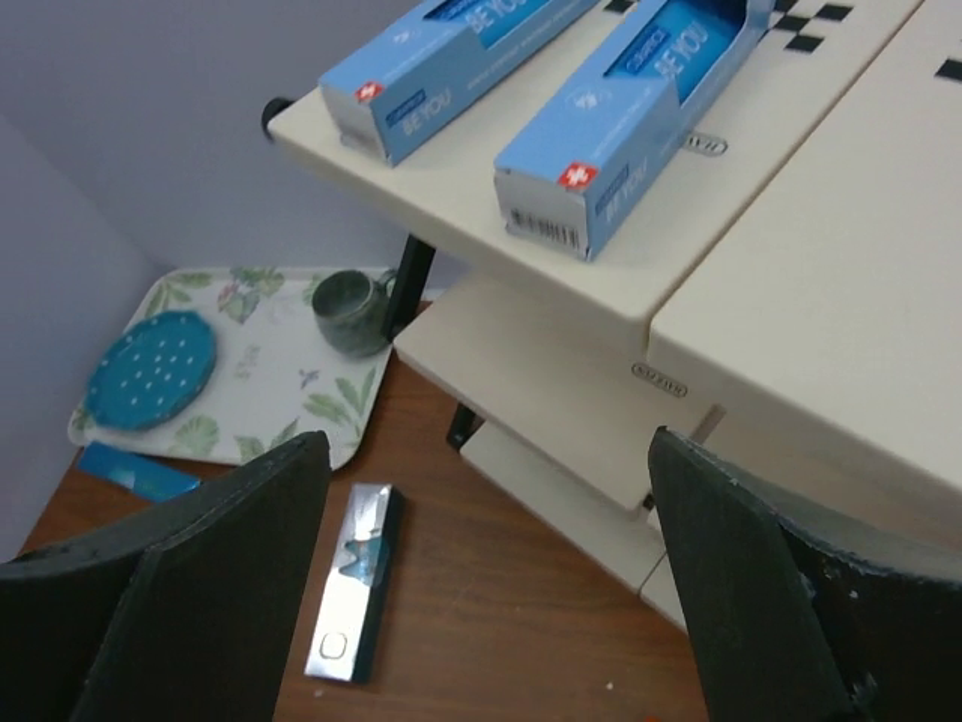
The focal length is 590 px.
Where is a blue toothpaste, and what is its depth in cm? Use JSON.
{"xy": [683, 41], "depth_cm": 23.0}
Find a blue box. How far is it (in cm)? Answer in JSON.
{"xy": [573, 173], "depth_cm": 18.7}
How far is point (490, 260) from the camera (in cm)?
23.2
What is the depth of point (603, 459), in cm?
38.4
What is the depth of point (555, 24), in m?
0.292
